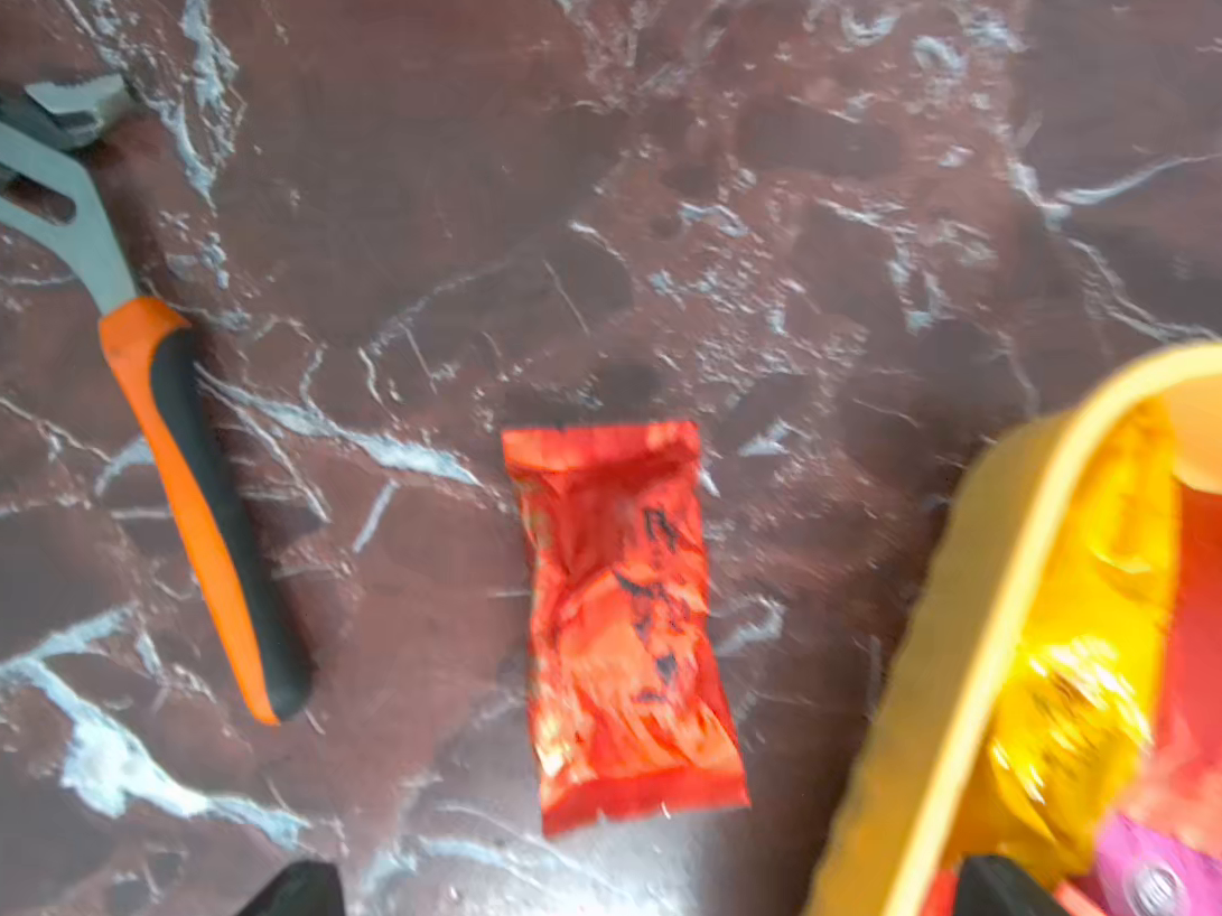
the red tea bag at 630,714 real width - 4.5 centimetres
distance from camera to the red tea bag at 630,714 - 18.9 centimetres
